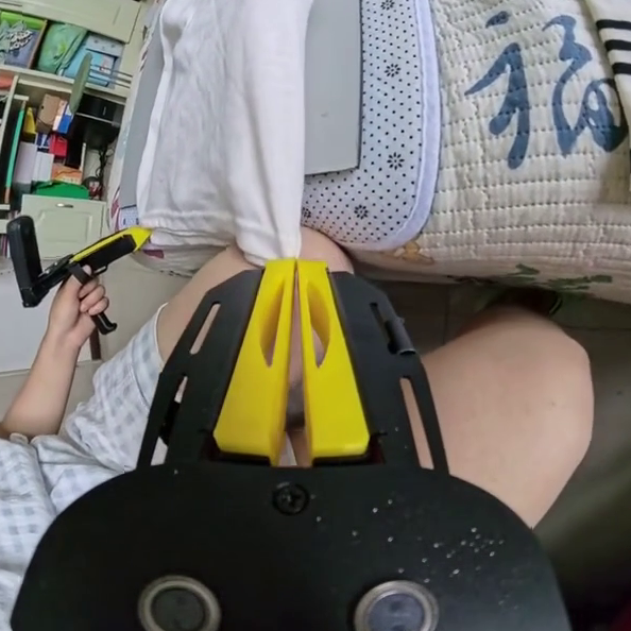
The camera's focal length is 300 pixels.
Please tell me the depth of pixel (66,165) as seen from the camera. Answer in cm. 155.4
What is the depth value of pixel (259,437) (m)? 0.064
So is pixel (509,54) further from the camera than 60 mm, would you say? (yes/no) Yes
